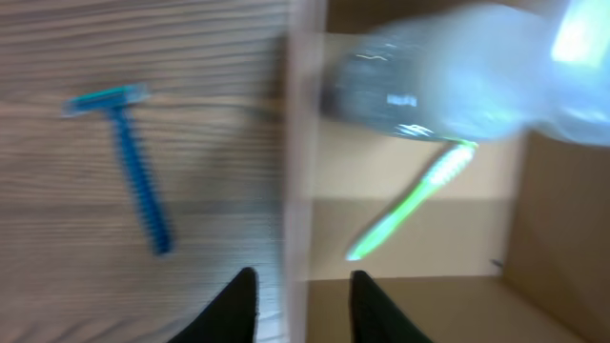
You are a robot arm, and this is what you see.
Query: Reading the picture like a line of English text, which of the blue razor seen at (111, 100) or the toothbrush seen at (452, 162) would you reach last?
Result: the toothbrush
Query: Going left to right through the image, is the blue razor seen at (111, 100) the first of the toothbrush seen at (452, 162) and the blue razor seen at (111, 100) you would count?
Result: yes
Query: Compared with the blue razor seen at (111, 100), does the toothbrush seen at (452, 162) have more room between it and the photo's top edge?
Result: yes
